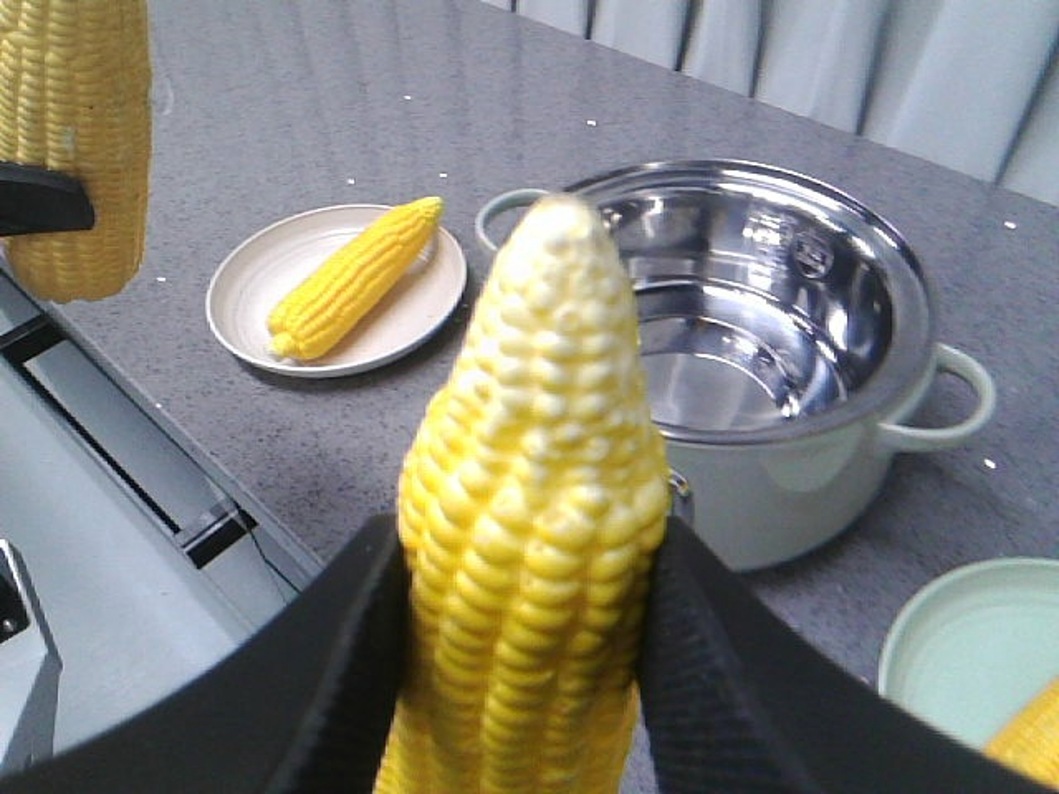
Measured across, the big corn cob seen at (321, 310) comes to 4.7 cm.
The big corn cob seen at (321, 310) has a depth from the camera of 58.9 cm.
Between the electric pot seen at (791, 351) and the big corn cob seen at (321, 310), the distance is 32.2 cm.
The electric pot seen at (791, 351) lies at roughly 51.7 cm from the camera.
